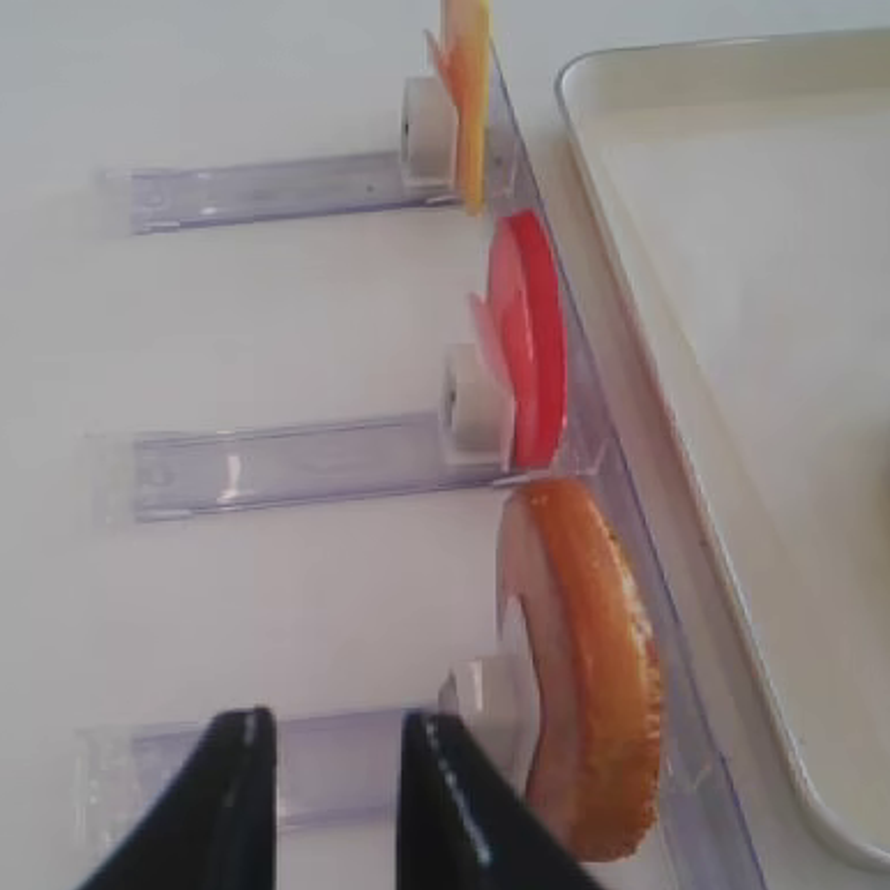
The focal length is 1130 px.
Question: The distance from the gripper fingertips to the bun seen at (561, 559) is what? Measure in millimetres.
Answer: 123 mm.

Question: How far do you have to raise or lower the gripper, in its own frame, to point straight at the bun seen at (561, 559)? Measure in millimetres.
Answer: 27 mm down.

